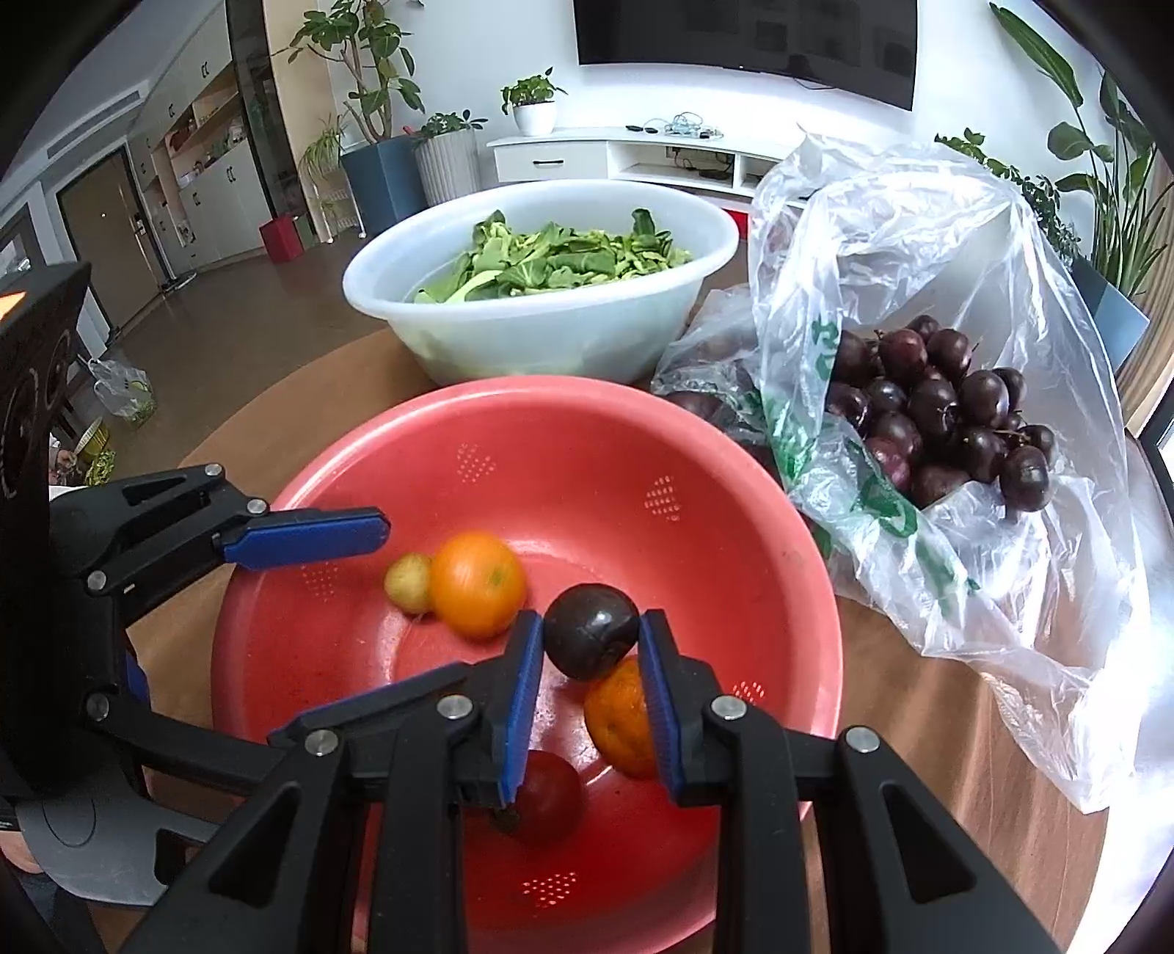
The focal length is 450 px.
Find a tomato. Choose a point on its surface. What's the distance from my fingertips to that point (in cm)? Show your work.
Where the fingertips would meet: pixel (592, 634), depth ≈ 12.9 cm
Tomato: pixel (478, 581), depth ≈ 15.4 cm
Ahead = object depth - fingertip depth = 15.4 - 12.9 = 2.5 cm
Right of the fingertips ≈ -4.0 cm
Down from the fingertips ≈ -1.1 cm
Straight-line distance = √(ahead² + right² + down²) = √(2.5² + (-4.0)² + (-1.1)²) = 4.8 cm
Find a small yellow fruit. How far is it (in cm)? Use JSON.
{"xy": [405, 584], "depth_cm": 15.9}
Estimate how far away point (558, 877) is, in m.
0.095
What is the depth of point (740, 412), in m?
0.177
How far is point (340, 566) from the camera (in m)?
0.157
